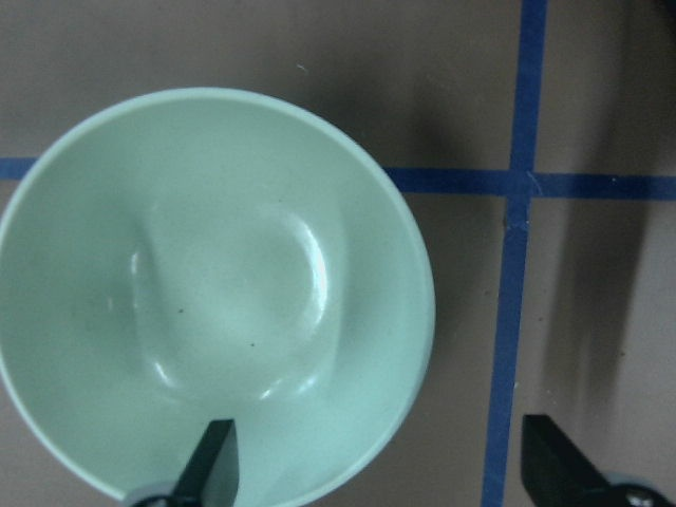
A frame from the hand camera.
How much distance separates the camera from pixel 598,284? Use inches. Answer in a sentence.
The depth of pixel 598,284 is 8.0 in.

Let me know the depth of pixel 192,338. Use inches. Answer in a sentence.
Pixel 192,338 appears at a camera distance of 8.0 in.

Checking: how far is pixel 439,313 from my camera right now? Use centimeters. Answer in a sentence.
Pixel 439,313 appears at a camera distance of 20.5 cm.

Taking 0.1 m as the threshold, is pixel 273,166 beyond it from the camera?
Yes

